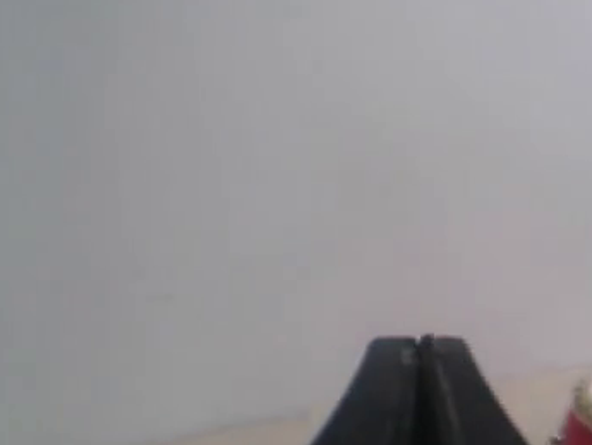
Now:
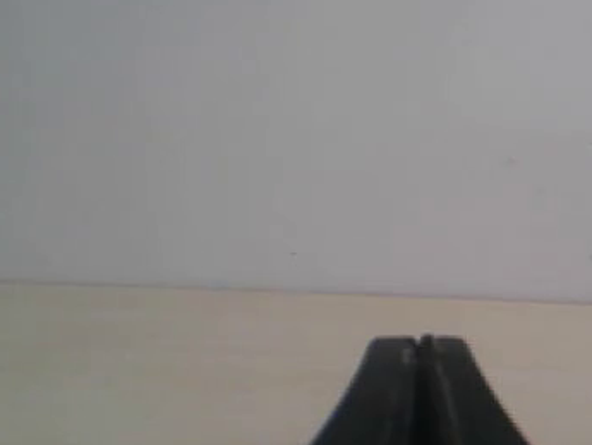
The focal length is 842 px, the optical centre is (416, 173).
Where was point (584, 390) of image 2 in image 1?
out of view
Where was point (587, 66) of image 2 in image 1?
[233, 197]
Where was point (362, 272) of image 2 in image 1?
[19, 437]
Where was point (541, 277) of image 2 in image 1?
[215, 402]
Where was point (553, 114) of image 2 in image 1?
[206, 246]
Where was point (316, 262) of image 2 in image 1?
out of view
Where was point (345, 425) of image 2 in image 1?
on the gripper
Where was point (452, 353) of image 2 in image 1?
on the gripper
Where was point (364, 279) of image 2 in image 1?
[22, 443]
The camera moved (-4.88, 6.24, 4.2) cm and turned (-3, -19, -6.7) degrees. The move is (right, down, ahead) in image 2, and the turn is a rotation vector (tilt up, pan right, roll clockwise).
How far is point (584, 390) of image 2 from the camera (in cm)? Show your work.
Same point in image 1: out of view, so can't triangulate
Depth: about 58.5 cm
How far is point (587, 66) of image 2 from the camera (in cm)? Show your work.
Same point in image 1: (233, 197)
Lens distortion: small
With the camera's turn undone = (233, 197) rotated by (3, 19, 6.7) degrees = (516, 148)
Disparity in y = 148 - 66 = 82 px
Pixels from centre = 148 - 173 = -25 px
Depth = (focal length * move down - pixels from centre * move ahead) / disparity = (842 * 6.24 - (-25) * 4.2) / 82 = (5254.08 - (-105)) / 82 = 5359.08 / 82 = 65.4 cm
